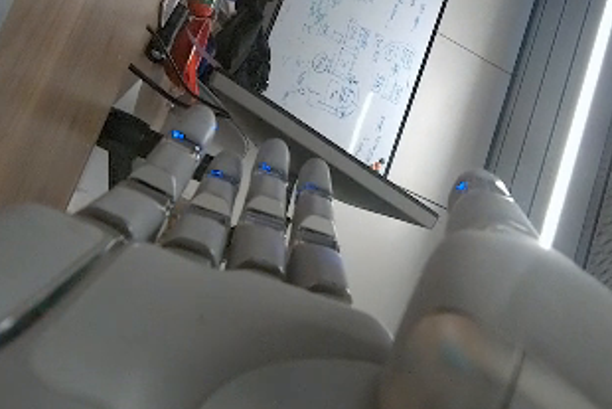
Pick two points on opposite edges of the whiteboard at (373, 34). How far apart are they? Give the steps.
Real size ≈ 72.6 cm
Endpoints: (282, 1), (425, 54)
Size in the image = √((425 − 282)² + (54 − 1)²) = 153 px
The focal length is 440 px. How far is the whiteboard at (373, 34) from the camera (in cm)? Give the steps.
Distance from the camera = focal length × real size ÷ size in the image = 440 × 72.6 ÷ 153 = 208.8 cm
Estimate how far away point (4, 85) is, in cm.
26.2
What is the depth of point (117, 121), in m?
0.515
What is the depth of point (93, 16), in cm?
34.7
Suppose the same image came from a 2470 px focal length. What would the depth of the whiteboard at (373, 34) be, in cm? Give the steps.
Distance from the camera = focal length × real size ÷ size in the image = 2470 × 72.6 ÷ 153 = 1172.0 cm
